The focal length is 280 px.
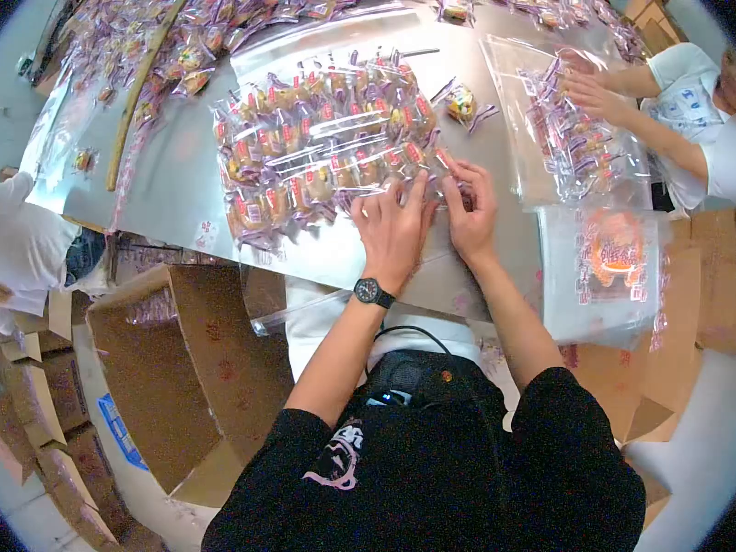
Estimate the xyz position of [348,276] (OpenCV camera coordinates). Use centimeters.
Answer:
(-3.1, 0.1, 45.3)

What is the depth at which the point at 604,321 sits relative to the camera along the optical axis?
410 mm

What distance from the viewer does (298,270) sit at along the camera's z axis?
0.429 m

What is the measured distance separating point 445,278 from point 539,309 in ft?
0.605

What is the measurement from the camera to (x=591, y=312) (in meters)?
0.406

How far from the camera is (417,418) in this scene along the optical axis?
1.285 ft

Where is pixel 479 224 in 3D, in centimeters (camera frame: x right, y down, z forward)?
(14.8, -6.8, 35.2)

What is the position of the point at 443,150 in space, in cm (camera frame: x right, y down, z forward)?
(10.4, -17.1, 35.2)

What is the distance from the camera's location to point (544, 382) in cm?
30.0

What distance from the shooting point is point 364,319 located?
35.9 cm

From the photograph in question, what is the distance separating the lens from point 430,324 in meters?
0.512

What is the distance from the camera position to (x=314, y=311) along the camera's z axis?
1.730 feet

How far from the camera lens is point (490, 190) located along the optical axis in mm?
349
